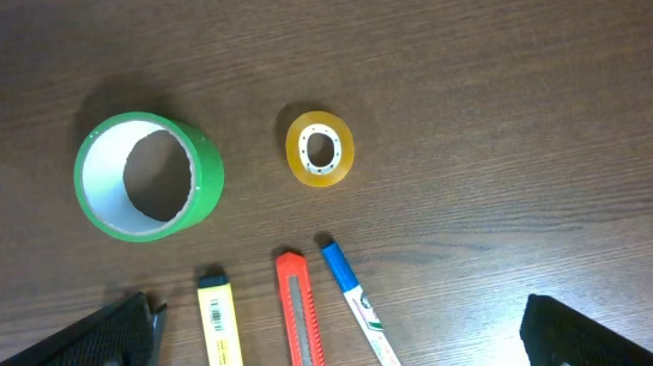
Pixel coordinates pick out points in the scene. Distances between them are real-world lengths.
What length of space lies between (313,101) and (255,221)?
0.108 m

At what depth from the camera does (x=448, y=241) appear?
0.311 meters

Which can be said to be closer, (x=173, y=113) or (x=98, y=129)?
(x=98, y=129)

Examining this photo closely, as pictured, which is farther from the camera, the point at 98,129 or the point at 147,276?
the point at 147,276

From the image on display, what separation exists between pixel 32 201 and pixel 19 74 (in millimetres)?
105

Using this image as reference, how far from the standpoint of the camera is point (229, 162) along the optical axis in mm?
316

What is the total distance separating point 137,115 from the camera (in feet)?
0.878

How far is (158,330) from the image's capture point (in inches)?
12.60

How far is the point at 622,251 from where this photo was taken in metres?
0.305

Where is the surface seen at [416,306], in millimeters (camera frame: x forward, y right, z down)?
(315, 73, 100)

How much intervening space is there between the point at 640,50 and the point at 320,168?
27.4 centimetres

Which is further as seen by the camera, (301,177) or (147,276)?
(147,276)

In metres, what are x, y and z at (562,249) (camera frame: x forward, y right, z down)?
(0.307, 0.191, 0.054)

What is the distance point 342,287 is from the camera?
30.5 cm

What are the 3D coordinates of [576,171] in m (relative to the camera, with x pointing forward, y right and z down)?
(0.304, 0.202, -0.009)

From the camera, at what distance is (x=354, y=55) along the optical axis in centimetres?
30.8

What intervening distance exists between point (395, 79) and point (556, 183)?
154 mm

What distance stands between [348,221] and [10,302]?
0.286 meters

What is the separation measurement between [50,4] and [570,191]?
449 mm

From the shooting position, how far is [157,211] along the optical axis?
0.321 meters

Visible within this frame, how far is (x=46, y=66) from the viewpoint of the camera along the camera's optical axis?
1.052 feet
